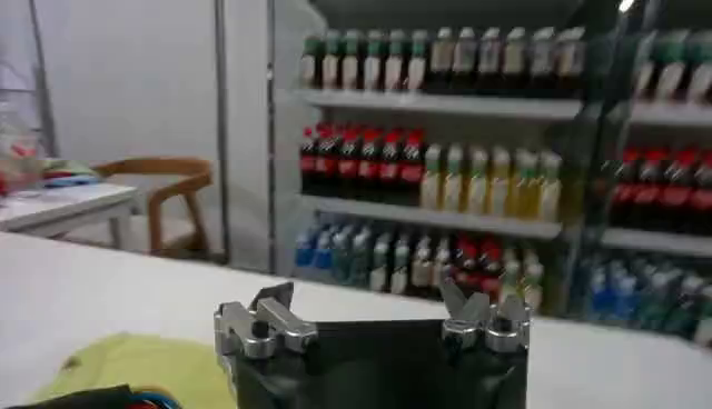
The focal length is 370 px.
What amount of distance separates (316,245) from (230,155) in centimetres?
93.3

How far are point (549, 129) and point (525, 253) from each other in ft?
1.576

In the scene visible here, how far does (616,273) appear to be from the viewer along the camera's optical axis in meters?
1.170

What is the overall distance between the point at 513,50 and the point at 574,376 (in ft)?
3.189

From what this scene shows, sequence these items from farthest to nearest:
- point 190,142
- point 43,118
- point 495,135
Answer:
point 43,118 > point 190,142 > point 495,135

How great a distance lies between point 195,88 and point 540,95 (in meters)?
1.698

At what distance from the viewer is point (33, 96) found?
2.263m

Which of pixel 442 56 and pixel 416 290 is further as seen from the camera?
pixel 416 290

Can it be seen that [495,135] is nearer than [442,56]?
No

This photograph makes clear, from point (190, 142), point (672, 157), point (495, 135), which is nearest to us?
point (672, 157)

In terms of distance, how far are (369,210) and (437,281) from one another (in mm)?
337

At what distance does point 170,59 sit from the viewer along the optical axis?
196.5cm

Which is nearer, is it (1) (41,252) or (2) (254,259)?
(1) (41,252)

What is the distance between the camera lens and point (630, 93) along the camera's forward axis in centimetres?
92.2

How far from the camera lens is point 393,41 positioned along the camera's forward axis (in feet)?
3.811

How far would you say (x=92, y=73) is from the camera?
211.8 cm

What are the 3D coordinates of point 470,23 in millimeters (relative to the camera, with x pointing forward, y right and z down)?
(1334, 400, -684)

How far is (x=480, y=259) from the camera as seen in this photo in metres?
1.211

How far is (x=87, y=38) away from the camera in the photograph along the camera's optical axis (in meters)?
2.066

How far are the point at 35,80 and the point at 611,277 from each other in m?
3.149

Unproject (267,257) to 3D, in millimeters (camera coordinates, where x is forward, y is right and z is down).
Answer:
(2110, -531, 261)

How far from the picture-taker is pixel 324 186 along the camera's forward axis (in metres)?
1.327

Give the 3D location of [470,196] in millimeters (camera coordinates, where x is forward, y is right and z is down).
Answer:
(1176, 350, -49)
